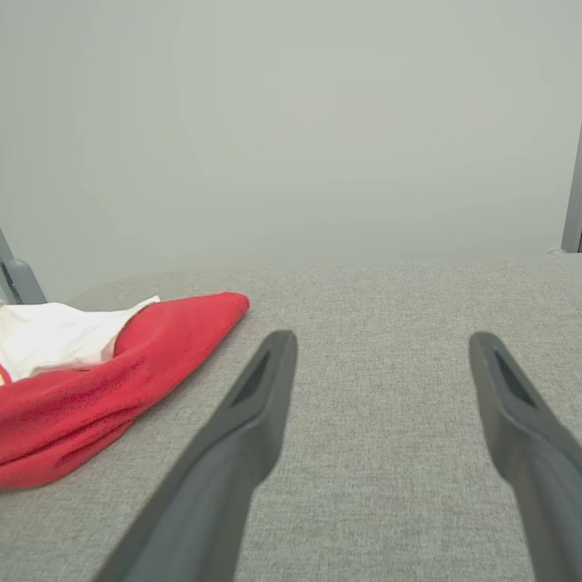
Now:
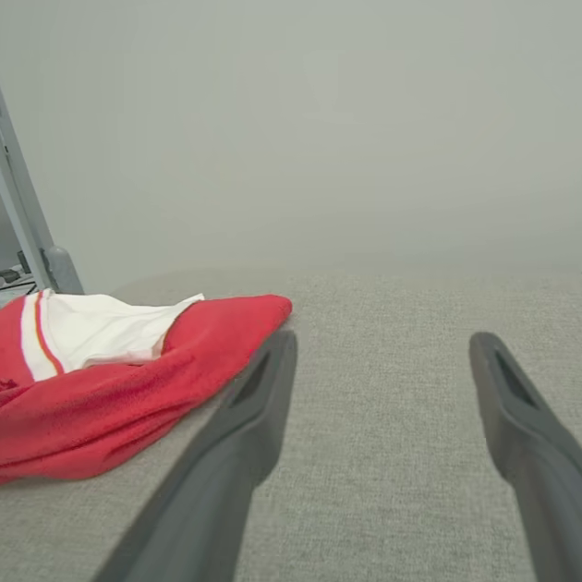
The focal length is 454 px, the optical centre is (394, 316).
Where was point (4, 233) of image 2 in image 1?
out of view
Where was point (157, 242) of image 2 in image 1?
[119, 248]
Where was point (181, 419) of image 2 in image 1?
[134, 422]
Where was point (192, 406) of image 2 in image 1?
[145, 407]
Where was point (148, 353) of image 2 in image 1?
[97, 357]
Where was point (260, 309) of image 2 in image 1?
[214, 307]
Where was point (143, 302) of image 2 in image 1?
[98, 308]
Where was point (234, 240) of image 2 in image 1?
[198, 242]
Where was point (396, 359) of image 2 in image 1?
[353, 348]
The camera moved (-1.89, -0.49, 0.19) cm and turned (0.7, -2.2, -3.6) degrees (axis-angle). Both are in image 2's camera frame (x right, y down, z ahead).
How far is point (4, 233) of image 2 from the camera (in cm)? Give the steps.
Same point in image 1: out of view, so can't triangulate
Depth by eye ≈ 152.8 cm
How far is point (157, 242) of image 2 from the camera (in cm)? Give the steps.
Same point in image 1: (119, 248)
Lens distortion: small
With the camera's turn undone = (119, 248) rotated by (-0.7, 2.2, 3.6) degrees = (147, 239)
Disparity in x = 147 − 157 = -10 px
Pixels from centre = 147 − 394 = -247 px
Depth = (focal length × move right − pixels from centre × move ahead) ÷ disparity = (454 × (-1.89) − (-247) × 0.19) ÷ (-10) = (-858.06 − (-46.93)) ÷ (-10) = -811.13 ÷ (-10) = 81.1 cm
